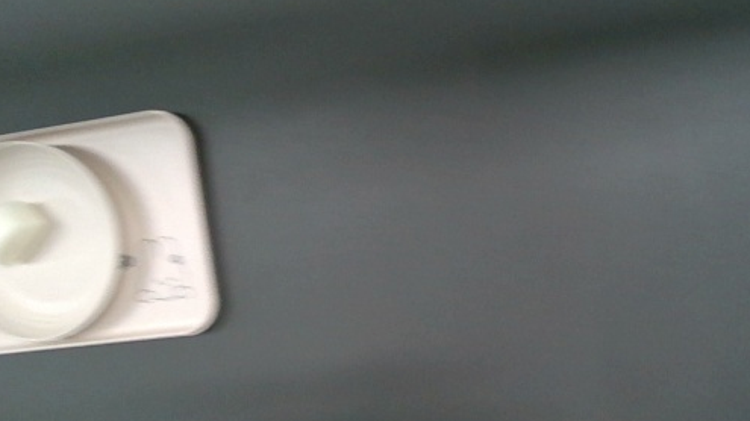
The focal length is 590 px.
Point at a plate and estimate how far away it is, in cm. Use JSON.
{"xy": [43, 299], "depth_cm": 60.5}
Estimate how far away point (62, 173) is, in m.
0.588
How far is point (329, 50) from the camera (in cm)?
54.4
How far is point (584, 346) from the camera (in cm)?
53.6
